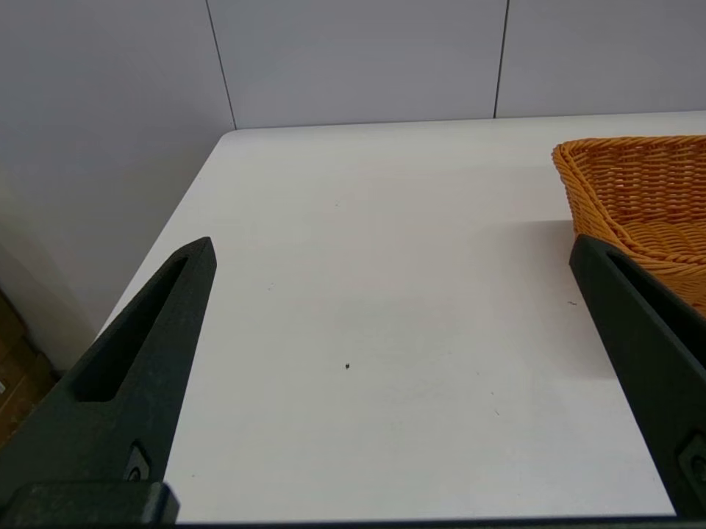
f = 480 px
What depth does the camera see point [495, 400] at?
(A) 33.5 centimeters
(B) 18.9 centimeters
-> A
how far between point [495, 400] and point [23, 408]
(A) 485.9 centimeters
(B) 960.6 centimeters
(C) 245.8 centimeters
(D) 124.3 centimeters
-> D
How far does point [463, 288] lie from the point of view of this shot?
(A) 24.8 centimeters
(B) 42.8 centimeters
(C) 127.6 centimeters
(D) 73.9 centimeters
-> B
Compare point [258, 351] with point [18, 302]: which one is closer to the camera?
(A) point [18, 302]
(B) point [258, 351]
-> B
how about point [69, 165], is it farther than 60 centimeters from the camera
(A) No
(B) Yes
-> B
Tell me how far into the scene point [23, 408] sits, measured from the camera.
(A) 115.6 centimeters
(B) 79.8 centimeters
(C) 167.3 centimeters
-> A
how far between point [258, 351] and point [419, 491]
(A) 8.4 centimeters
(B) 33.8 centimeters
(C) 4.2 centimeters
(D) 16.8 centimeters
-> D
